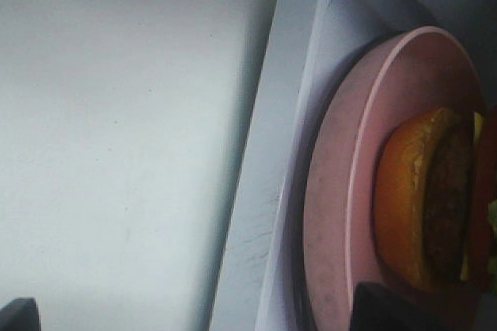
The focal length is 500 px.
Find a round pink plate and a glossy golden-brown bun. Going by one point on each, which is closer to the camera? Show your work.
Round pink plate: at (420, 71), depth ~ 30.8 cm
Glossy golden-brown bun: at (409, 149), depth ~ 27.4 cm
Compare the depths: 27.4 < 30.8
Answer: glossy golden-brown bun
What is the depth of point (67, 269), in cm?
21.4
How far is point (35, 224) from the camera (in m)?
0.201
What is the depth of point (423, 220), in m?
0.275
